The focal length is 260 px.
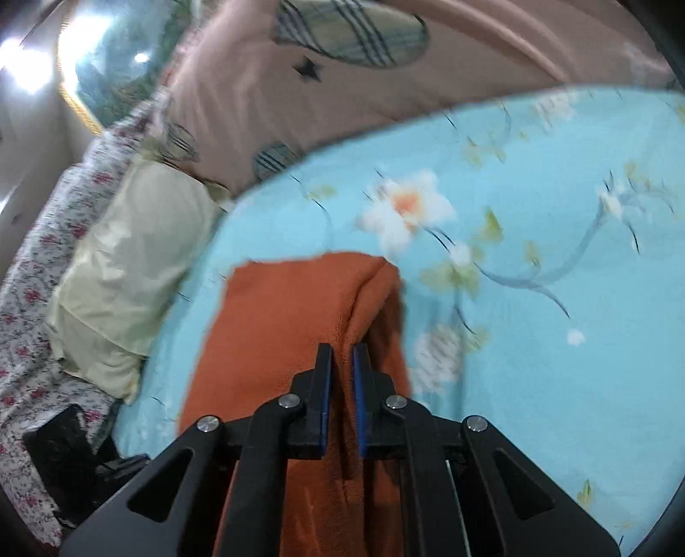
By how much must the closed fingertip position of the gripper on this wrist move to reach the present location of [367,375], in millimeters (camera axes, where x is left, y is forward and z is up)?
(-9, -35, 2)

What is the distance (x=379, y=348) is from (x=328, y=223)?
19.1 centimetres

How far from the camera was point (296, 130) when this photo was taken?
383mm

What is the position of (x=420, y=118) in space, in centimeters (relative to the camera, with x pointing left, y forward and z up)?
(-10.9, 29.7, 22.3)

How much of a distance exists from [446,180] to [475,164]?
37mm

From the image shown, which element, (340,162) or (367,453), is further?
(340,162)

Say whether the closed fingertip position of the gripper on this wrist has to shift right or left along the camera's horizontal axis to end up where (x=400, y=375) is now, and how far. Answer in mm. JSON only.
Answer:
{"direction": "right", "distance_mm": 39}

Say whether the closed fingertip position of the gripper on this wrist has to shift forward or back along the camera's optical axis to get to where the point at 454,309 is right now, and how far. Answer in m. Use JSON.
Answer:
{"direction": "forward", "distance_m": 0.055}

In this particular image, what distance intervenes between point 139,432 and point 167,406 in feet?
0.43

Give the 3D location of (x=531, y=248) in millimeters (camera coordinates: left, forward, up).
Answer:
(-144, 158, 26)

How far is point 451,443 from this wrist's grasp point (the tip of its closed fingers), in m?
0.07

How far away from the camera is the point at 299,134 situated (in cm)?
39.1

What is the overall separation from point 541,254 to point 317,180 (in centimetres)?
32.3

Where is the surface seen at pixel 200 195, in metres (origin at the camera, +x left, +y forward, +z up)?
(0.347, 0.564, 0.218)

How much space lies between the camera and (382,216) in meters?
0.27

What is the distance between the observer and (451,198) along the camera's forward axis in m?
0.23

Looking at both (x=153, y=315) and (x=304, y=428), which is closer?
(x=304, y=428)

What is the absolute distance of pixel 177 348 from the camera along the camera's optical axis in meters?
0.40

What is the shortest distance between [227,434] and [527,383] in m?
0.16

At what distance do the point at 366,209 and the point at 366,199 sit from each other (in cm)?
1.6

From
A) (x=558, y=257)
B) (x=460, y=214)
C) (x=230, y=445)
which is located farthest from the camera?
(x=460, y=214)

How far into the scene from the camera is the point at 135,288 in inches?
17.20

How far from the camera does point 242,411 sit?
17.7 cm

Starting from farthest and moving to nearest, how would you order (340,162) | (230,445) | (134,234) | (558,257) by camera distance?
1. (134,234)
2. (340,162)
3. (558,257)
4. (230,445)

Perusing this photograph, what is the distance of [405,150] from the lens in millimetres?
292

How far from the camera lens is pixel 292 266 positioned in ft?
0.86

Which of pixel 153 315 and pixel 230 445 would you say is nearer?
pixel 230 445
